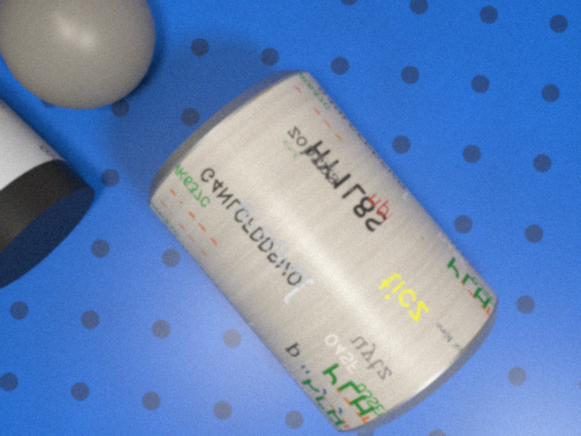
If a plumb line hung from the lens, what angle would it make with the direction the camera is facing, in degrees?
2 deg
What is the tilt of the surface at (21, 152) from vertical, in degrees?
38 deg
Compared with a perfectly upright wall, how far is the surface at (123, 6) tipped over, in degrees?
40 deg
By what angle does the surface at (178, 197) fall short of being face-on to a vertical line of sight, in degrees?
42 deg
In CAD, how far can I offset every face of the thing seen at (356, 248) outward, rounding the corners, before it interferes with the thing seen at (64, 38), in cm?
4 cm
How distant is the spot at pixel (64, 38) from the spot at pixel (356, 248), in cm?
12 cm
